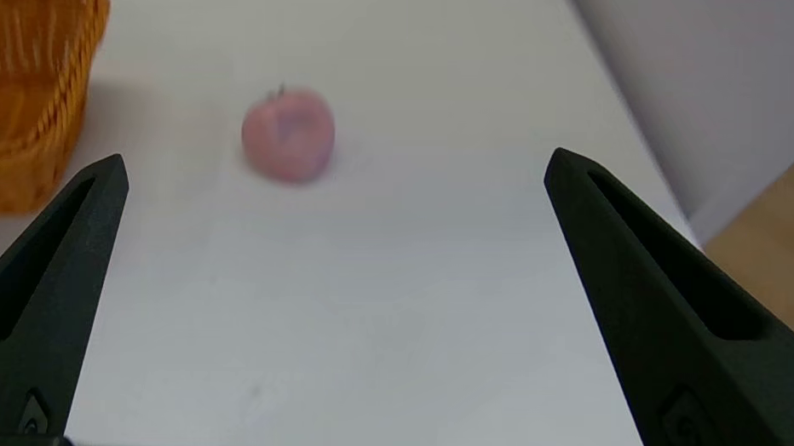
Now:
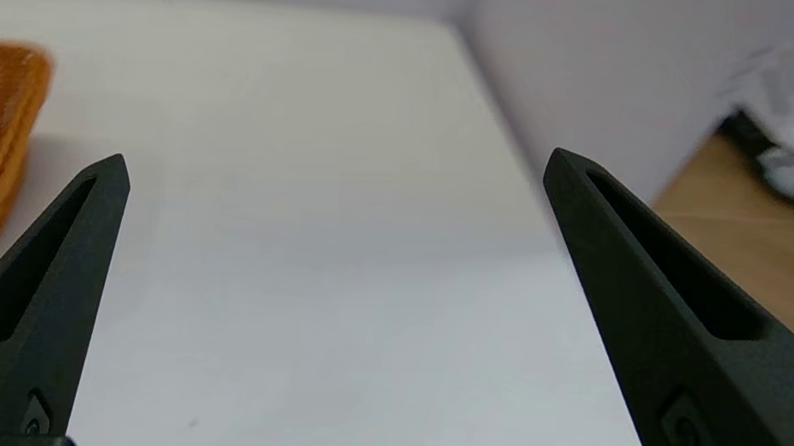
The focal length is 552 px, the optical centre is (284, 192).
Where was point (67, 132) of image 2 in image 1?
[126, 76]
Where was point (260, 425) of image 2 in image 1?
[328, 398]
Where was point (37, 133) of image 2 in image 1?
[95, 77]
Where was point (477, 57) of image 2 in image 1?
out of view
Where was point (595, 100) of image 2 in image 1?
[731, 39]
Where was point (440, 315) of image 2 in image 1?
[531, 284]
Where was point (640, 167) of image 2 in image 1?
[790, 118]
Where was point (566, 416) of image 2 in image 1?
hidden
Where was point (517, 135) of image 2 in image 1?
[622, 83]
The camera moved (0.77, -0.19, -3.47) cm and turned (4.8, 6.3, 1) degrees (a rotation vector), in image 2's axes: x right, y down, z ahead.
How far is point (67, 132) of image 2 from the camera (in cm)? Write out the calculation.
Same point in image 1: (126, 76)
Lens distortion: small
Corrected for the turn = (126, 76) rotated by (-4.8, -6.3, -1) degrees = (59, 123)
Shift in y = 123 − 132 = -9 px, too small to triangulate
Depth ≈ 48.3 cm
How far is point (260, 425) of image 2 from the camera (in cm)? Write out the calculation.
Same point in image 1: (328, 398)
Lens distortion: small
Corrected for the turn = (328, 398) rotated by (-4.8, -6.3, -1) degrees = (272, 451)
Shift in y = 451 − 425 = 26 px
Pixels from centre = 451 − 192 = 259 px
Depth = (focal length × move down − pixels from centre × move ahead) ÷ shift = (552 × (-0.19) − 259 × (-3.47)) ÷ 26 = (-104.88 − (-898.73)) ÷ 26 = 793.85 ÷ 26 = 30.5 cm
